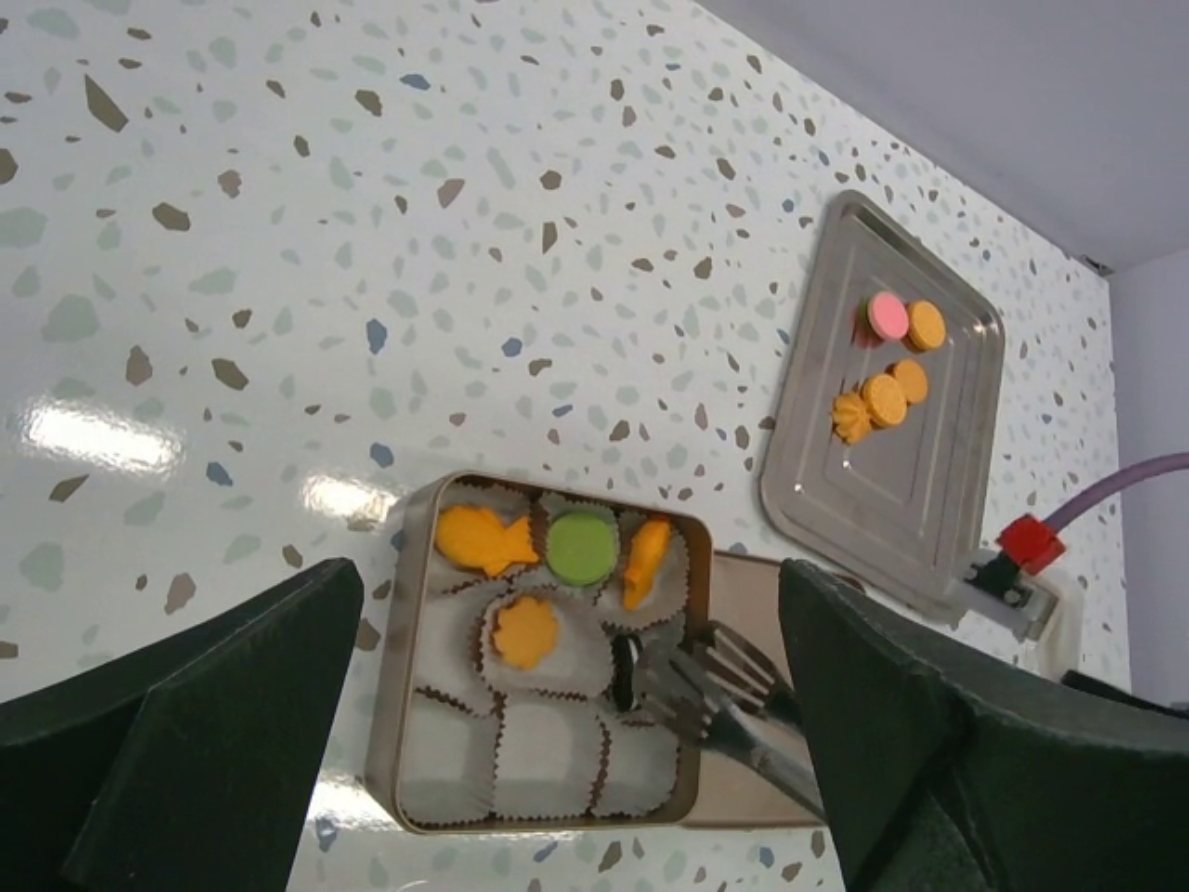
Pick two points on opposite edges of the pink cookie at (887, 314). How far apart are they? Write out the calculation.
True size ≈ 4.5 cm
Edges: (887, 292), (887, 339)
Apparent size = 339 - 292 = 47 px
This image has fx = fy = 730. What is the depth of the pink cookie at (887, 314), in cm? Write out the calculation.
Distance = focal length × true size / apparent size = 730 × 4.5 / 47 = 69.9 cm
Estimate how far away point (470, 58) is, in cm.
50.7
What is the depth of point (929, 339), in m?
0.69
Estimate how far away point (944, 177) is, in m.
0.78
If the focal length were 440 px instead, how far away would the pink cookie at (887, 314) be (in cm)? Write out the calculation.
Distance = focal length × true size / apparent size = 440 × 4.5 / 47 = 42.1 cm
